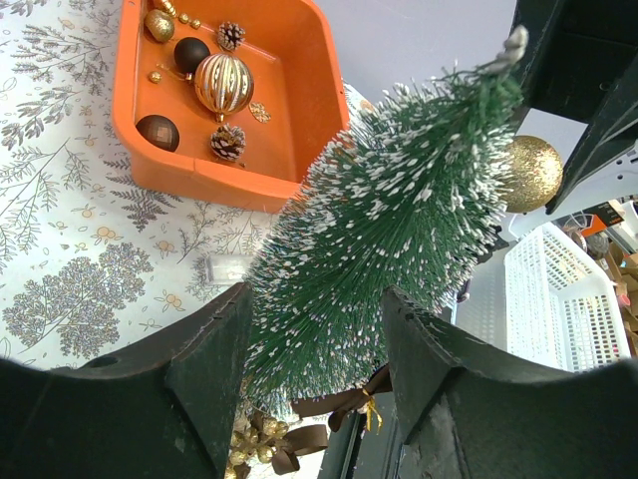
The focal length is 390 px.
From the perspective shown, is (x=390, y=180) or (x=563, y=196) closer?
(x=390, y=180)

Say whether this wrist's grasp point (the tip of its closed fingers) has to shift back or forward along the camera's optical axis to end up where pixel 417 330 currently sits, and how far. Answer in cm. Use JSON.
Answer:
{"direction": "back", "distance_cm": 5.1}

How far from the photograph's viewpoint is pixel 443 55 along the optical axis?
2.364ft

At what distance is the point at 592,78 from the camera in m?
0.21

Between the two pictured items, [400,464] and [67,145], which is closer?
[67,145]

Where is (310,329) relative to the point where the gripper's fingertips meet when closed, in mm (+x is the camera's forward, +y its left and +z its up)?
(42, 3, -23)

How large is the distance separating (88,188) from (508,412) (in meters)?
0.45

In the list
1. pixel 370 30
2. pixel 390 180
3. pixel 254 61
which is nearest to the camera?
pixel 390 180

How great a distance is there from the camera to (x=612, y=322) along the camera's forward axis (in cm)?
78.5

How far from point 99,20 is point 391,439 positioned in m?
0.65

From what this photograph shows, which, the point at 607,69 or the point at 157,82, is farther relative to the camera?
the point at 157,82

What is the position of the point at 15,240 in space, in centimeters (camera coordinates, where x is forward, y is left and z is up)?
(34.7, 27.5, 0.2)

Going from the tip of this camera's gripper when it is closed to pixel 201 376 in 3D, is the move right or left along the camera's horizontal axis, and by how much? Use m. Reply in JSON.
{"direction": "left", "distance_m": 0.025}

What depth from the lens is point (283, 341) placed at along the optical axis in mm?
212

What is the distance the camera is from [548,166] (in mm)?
179

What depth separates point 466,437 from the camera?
65 millimetres

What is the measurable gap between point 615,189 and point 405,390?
489 mm

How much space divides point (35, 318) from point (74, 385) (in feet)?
1.20

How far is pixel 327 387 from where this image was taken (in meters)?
0.24

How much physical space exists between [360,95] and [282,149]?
0.963 ft

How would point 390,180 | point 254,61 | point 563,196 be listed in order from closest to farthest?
1. point 390,180
2. point 563,196
3. point 254,61

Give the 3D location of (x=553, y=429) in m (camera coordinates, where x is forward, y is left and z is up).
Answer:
(0.047, -0.028, -0.023)

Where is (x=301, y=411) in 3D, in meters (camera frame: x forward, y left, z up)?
(0.276, 0.013, -0.120)

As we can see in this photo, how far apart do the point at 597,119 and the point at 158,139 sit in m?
0.39

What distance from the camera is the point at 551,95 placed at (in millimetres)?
231

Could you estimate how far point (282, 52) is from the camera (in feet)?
2.13

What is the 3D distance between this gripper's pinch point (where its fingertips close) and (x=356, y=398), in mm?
124
